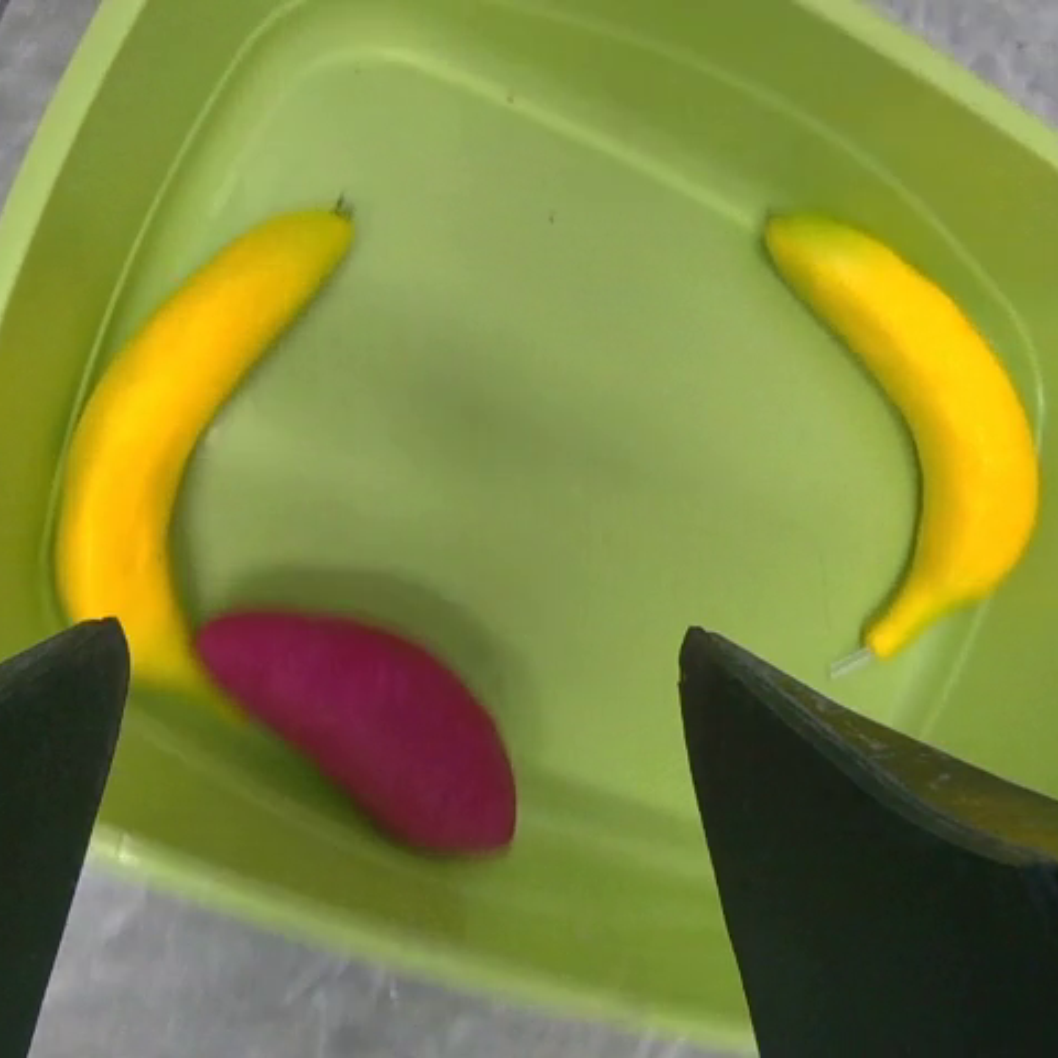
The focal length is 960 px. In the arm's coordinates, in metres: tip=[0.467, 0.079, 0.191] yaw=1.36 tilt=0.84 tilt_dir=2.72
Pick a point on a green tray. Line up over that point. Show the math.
Green tray: pixel (556, 452)
Going straight down, the gripper lands at: (305, 548)
Offset right in the picture ≈ 0.086 m
Offset up in the picture ≈ 0.033 m
Picture right, in the arm's axes = (cos(yaw), sin(yaw)) = (cos(1.36), sin(1.36)) = (0.209, 0.978)
Picture up, in the arm's axes = (-sin(yaw), cos(yaw)) = (-0.978, 0.209)
Move = offset right × picture right + offset up × picture up = 0.086 × (0.209, 0.978) + 0.033 × (-0.978, 0.209) = (-0.014, 0.091) m
Target = tip + move = (0.467, 0.079) + (-0.014, 0.091) = (0.453, 0.170) m
Length of the move = √((-0.014)² + 0.091²) = 0.092 m
Lined up before the move (within 0.02 m)? 0.092 ≥ 0.02, so no
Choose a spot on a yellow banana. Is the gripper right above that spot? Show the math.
Yellow banana: pixel (920, 347)
Going straight down, the gripper lands at: (305, 548)
Offset right in the picture ≈ 0.200 m
Offset up in the picture ≈ 0.069 m
Picture right, in the arm's axes = (cos(yaw), sin(yaw)) = (cos(1.36), sin(1.36)) = (0.209, 0.978)
Picture up, in the arm's axes = (-sin(yaw), cos(yaw)) = (-0.978, 0.209)
Move = offset right × picture right + offset up × picture up = 0.200 × (0.209, 0.978) + 0.069 × (-0.978, 0.209) = (-0.026, 0.210) m
Target = tip + move = (0.467, 0.079) + (-0.026, 0.210) = (0.441, 0.289) m
Length of the move = √((-0.026)² + 0.210²) = 0.212 m
Lined up (within 0.02 m)? 0.212 ≥ 0.02, so no
